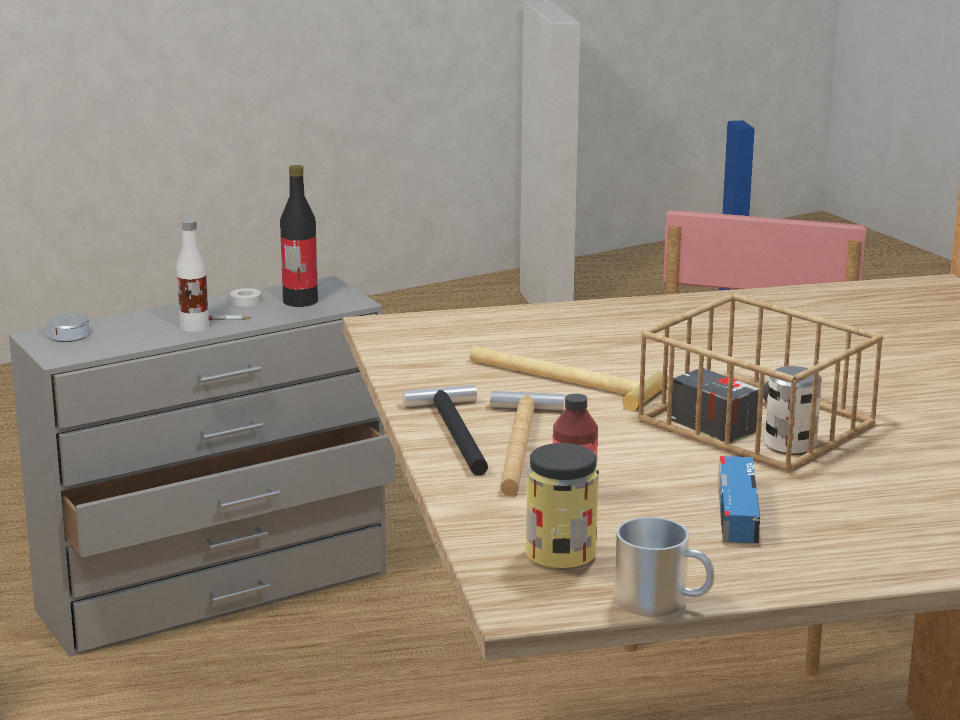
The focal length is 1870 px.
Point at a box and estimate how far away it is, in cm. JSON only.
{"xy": [738, 500], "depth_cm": 243.3}
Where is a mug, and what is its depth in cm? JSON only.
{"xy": [655, 567], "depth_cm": 220.3}
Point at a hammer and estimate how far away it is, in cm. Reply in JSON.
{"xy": [521, 428], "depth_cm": 268.2}
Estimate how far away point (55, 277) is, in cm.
545.0
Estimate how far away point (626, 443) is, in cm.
269.7
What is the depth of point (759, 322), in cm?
284.9
